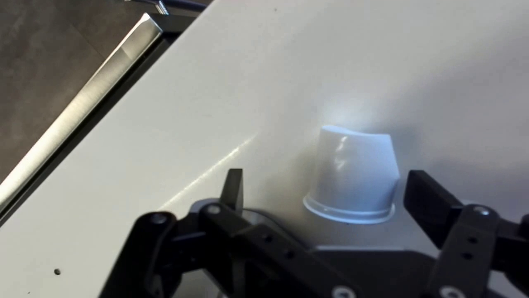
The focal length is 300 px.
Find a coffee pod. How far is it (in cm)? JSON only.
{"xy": [353, 173], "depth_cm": 16.4}
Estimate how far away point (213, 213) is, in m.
0.11
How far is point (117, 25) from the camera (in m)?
1.08
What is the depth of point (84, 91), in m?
0.27
